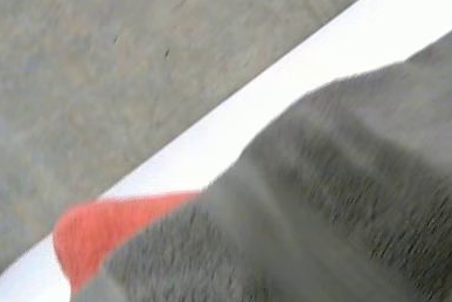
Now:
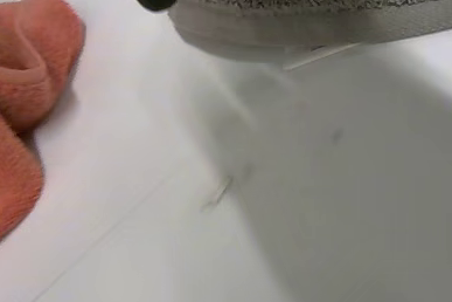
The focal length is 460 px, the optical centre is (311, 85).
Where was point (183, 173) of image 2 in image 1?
out of view
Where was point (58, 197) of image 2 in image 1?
out of view
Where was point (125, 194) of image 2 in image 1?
out of view
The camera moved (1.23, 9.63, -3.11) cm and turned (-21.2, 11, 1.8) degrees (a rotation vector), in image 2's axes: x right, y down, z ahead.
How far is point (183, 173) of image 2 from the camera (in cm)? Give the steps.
Same point in image 1: out of view, so can't triangulate
Depth by eye ~ 20.1 cm
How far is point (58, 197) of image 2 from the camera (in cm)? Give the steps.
Same point in image 1: out of view, so can't triangulate
Depth by eye ~ 23.3 cm
